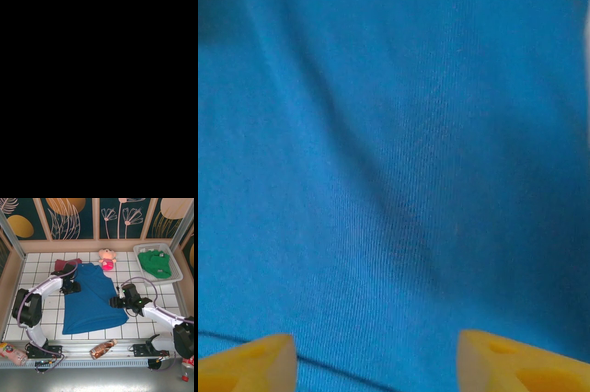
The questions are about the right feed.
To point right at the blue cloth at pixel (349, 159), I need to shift 0.5 inches left and 0.4 inches up.
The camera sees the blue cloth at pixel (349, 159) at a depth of 8.0 inches.
